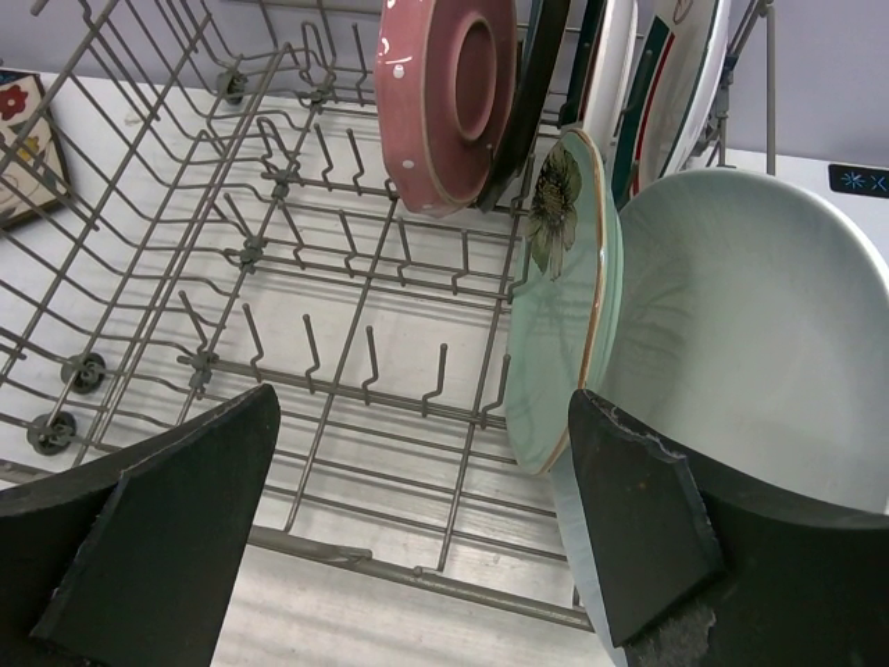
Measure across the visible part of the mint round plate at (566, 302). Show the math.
Physical size ≈ 16.5 cm
Opposite edges: (540, 471), (590, 141)
Size in the image = √((590 − 540)² + (471 − 141)²) = 334 px
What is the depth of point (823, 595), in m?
0.055
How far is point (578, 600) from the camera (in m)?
0.364
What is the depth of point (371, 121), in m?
0.551
